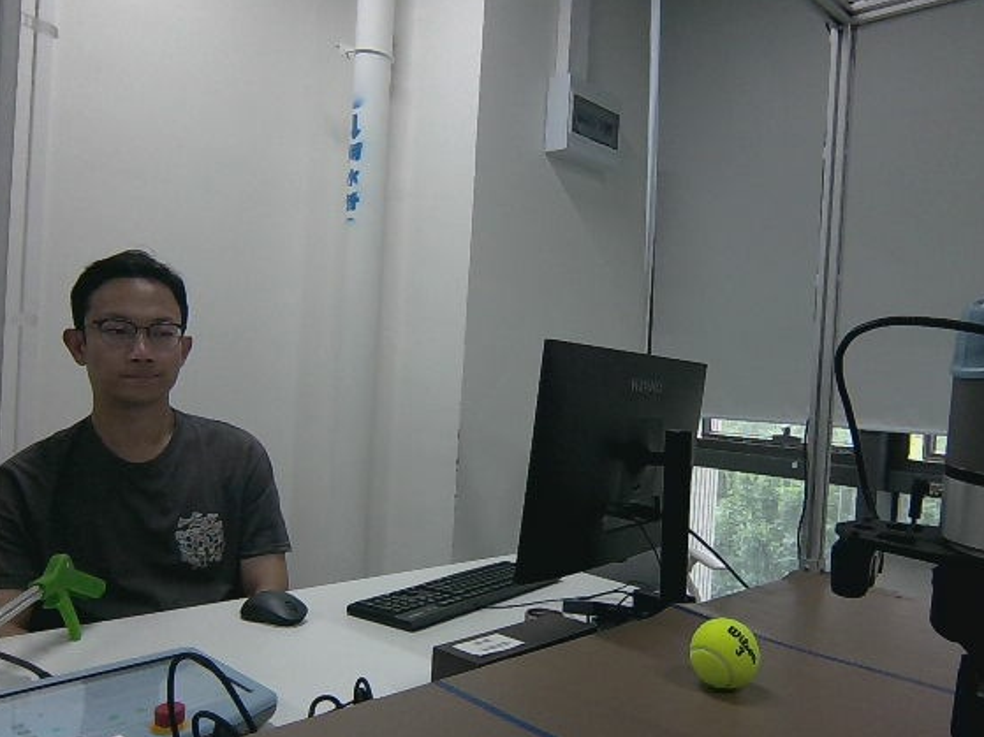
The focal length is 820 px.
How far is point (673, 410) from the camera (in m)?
1.330
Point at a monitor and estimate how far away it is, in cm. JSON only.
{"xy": [597, 507], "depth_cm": 117.0}
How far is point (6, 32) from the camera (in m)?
0.497
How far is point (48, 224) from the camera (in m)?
2.038
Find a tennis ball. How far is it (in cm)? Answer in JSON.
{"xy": [722, 646], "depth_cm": 79.8}
